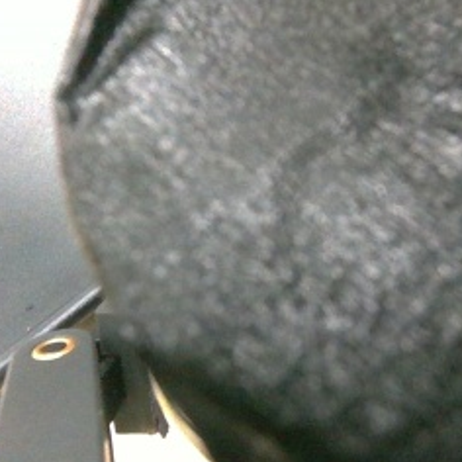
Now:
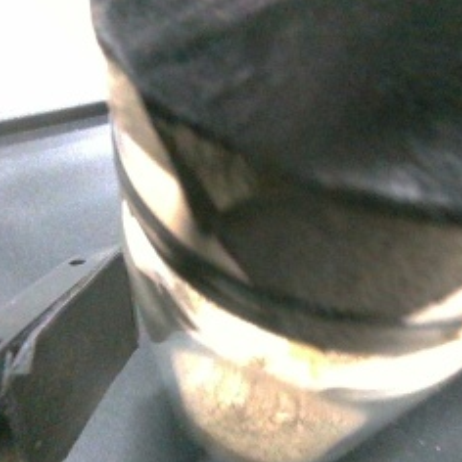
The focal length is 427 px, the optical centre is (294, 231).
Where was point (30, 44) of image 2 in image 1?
out of view
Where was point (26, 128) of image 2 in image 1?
out of view
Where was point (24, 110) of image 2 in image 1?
out of view
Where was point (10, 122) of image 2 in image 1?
out of view
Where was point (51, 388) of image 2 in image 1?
on the gripper
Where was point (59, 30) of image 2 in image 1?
out of view
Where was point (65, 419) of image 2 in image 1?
on the gripper
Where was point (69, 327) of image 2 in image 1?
on the gripper
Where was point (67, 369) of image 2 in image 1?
on the gripper
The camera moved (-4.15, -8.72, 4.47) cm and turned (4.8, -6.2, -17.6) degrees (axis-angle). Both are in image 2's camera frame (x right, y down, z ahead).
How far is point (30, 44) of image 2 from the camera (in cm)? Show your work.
Same point in image 1: out of view, so can't triangulate
Depth ≈ 20.7 cm
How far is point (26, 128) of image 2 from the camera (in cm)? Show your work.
Same point in image 1: out of view, so can't triangulate
Depth ≈ 16.6 cm
